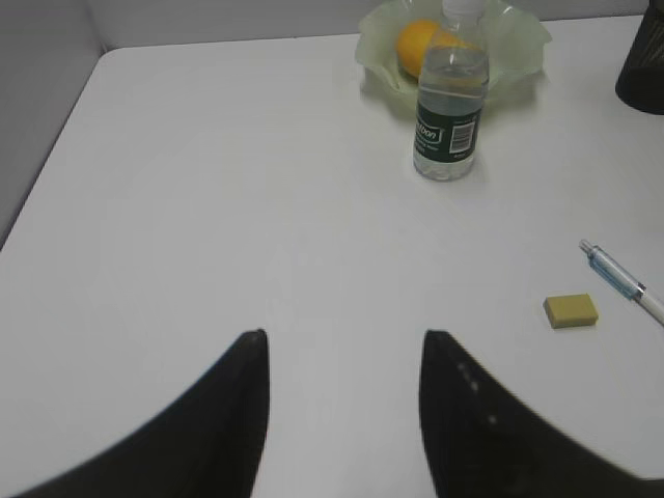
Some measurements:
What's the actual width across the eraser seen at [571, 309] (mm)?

25mm

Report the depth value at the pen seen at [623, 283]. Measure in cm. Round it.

40cm

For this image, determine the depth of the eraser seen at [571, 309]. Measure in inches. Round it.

15in

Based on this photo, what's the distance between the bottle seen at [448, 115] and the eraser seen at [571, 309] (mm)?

184mm

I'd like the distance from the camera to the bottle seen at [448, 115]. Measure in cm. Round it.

44cm

